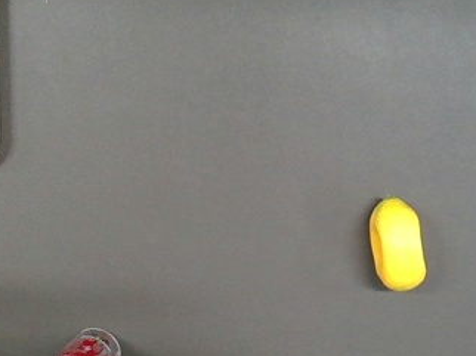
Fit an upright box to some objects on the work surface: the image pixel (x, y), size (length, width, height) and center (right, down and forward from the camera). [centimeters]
- yellow toy: [395, 235]; [8.1, 4.1, 5.1]; [14.0, 5.8, 51.9] cm

